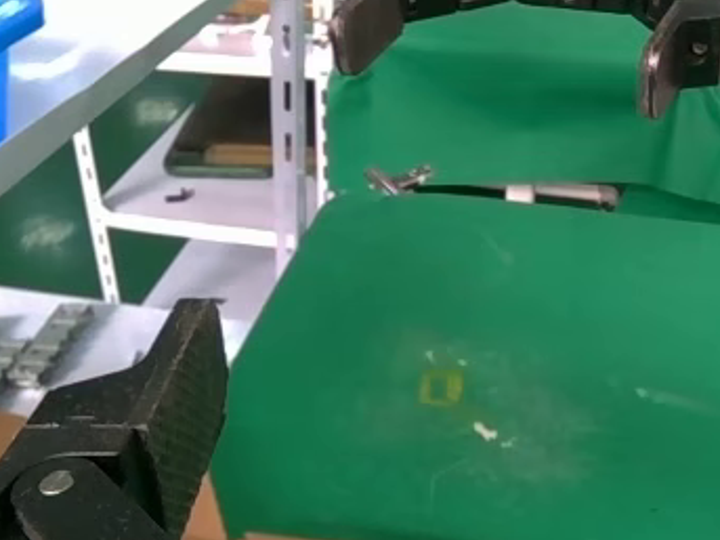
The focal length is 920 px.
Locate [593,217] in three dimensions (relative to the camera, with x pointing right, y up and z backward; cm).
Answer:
(22.6, 5.1, -86.3)

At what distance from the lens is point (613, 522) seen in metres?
0.56

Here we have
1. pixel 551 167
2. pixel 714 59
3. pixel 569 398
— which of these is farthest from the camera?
pixel 551 167

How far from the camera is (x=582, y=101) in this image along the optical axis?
1406 mm

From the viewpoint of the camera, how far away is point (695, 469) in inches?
23.48

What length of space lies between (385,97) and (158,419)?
134.9cm

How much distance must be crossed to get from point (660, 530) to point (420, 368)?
8.30 inches

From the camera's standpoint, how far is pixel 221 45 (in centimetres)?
139.2

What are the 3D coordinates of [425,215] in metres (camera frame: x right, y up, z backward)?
(0.064, 0.052, -0.862)

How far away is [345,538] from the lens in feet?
1.83

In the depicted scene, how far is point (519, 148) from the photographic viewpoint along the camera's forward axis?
1458 mm

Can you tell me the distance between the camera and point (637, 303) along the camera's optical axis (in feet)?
2.46

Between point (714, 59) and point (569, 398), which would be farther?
point (569, 398)

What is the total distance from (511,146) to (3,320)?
0.87 m

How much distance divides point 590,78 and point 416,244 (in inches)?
27.57

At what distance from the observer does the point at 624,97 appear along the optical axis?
139.4 centimetres

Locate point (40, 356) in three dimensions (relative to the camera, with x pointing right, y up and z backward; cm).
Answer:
(-25.8, -7.0, -77.6)

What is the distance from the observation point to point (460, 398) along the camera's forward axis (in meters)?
0.66

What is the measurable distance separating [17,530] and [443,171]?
4.597 ft

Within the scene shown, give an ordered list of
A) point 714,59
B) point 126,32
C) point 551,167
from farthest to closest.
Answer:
point 551,167 → point 126,32 → point 714,59

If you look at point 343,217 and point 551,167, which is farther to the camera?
point 551,167

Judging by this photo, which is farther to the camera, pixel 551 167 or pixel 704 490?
pixel 551 167

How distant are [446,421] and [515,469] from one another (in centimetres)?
6.3
